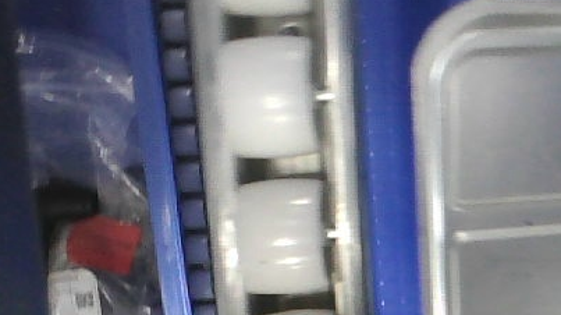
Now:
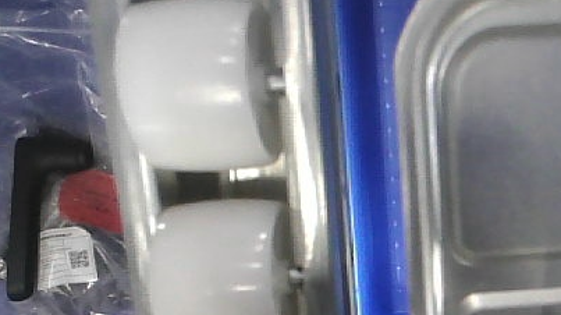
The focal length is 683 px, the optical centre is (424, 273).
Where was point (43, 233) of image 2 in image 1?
[51, 276]
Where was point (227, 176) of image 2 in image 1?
[282, 166]
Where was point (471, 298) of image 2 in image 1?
[460, 234]
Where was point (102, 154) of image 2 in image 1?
[107, 201]
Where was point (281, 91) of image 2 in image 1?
[324, 101]
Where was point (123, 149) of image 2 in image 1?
[213, 143]
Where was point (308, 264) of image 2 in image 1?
[343, 227]
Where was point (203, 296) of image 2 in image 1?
[272, 245]
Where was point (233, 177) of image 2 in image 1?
[286, 167]
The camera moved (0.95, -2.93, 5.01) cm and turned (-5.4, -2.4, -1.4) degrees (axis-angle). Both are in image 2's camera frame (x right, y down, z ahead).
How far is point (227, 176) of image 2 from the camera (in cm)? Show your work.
Same point in image 1: (282, 166)
Lens distortion: small
Without the rotation = (282, 166) rotated by (5.4, 2.4, 1.4) degrees = (313, 97)
Disparity in x = 313 - 227 = 86 px
Pixels from centre = 313 - 424 = -111 px
Depth = (focal length · move right - pixels from centre · move ahead) / disparity = (683 · 0.95 - (-111) · 5.01) / 86 = (648.85 - (-556.11)) / 86 = 1204.96 / 86 = 14.0 cm
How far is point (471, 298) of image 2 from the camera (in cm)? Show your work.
Same point in image 1: (460, 234)
Lens distortion: small
Without the rotation = (460, 234) rotated by (5.4, 2.4, 1.4) degrees = (491, 170)
Disparity in y = 170 - 298 = -128 px
Pixels from centre = 170 - 273 = -103 px
Depth = (focal length · move down - pixels from centre · move ahead) / disparity = (683 · (-2.93) - (-103) · 5.01) / (-128) = (-2001.19 - (-516.03)) / (-128) = -1485.16 / (-128) = 11.6 cm
